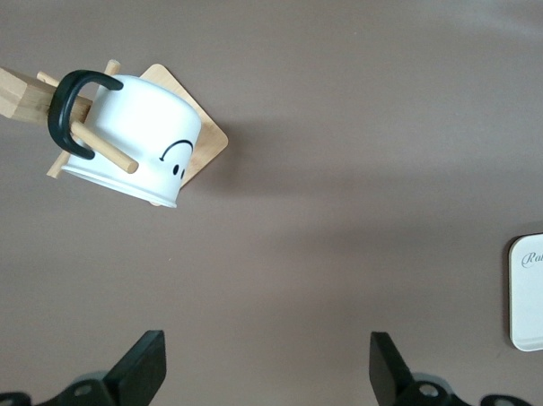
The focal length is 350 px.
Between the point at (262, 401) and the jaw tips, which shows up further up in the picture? the jaw tips
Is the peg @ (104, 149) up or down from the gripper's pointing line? up
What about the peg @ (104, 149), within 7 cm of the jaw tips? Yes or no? no
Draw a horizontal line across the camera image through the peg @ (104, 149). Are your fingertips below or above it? below
